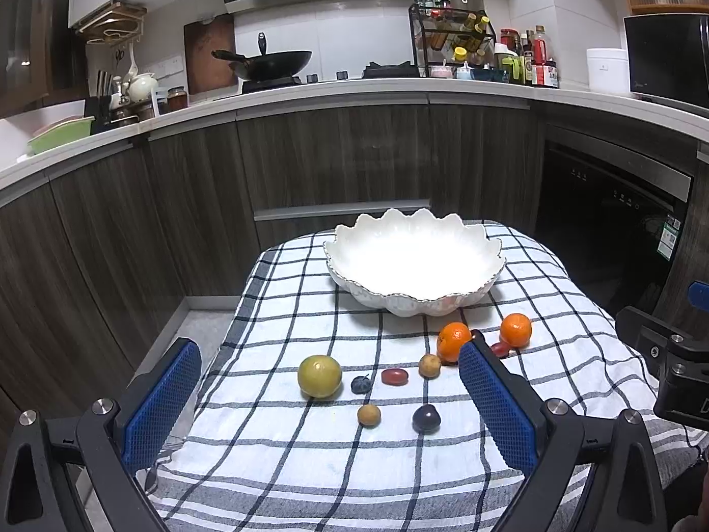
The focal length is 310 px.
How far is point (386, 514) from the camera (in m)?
0.179
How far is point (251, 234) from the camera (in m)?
1.044
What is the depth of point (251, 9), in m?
1.097
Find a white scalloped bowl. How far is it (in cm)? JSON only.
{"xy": [422, 262], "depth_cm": 53.1}
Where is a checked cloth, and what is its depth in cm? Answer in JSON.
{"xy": [275, 476], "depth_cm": 22.4}
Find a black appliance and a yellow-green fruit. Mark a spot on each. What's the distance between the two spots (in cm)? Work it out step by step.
Black appliance: at (586, 181), depth ≈ 60.3 cm
Yellow-green fruit: at (320, 372), depth ≈ 29.6 cm
Difference in the image plane ≈ 75.0 cm
Depth difference = 60.3 - 29.6 = 30.7 cm
Straight-line distance = √(difference in the image plane² + depth difference²) = √(75.0² + 30.7²) = 81.0 cm
